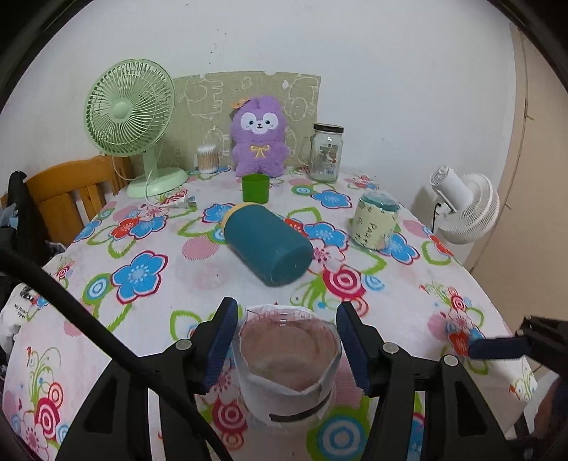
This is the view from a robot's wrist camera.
Pushing the purple plush toy to the teal cylindrical container at column 273, row 250 moves it, in depth from the camera, closer
As the camera sees it, getting the small green cup at column 255, row 184 to the teal cylindrical container at column 273, row 250 takes a move of 4.2 centimeters right, 11.4 centimeters down and 16.0 centimeters back.
The answer for where the purple plush toy is vertically in the image relative to the teal cylindrical container at column 273, row 250 is up.
